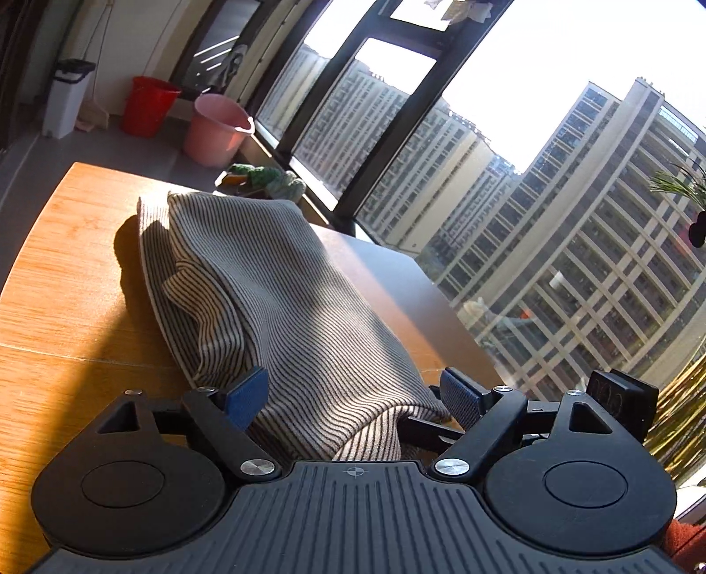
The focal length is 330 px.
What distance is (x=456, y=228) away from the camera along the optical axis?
1210mm

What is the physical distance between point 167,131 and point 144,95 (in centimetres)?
37.2

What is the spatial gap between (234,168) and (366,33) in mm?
1084

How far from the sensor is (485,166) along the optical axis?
1.118 meters

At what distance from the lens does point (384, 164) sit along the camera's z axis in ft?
4.505

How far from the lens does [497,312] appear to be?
111.2 cm

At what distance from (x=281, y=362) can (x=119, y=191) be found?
0.277 m

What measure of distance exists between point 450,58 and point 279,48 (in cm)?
142.4

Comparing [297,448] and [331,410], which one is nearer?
[297,448]

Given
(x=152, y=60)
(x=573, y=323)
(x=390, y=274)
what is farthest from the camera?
(x=152, y=60)

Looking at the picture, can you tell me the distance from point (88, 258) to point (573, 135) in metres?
1.319

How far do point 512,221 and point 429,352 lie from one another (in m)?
0.881

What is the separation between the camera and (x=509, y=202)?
3.506 feet

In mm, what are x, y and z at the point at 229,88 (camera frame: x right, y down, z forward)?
(-887, -1430, 1896)

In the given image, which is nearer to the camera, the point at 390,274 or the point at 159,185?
the point at 159,185

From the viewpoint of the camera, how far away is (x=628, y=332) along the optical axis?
0.799 metres

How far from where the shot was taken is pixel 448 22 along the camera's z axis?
39.63 inches

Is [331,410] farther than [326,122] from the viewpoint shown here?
No

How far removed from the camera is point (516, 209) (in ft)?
3.457

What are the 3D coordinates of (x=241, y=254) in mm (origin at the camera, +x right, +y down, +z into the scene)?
(-88, -28, 246)

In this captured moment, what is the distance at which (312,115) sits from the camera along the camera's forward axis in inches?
67.35

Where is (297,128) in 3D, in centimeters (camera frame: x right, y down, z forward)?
(-33.4, -95.3, 175.7)

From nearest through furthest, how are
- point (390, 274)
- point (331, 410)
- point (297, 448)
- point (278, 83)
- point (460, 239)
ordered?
point (297, 448), point (331, 410), point (390, 274), point (460, 239), point (278, 83)
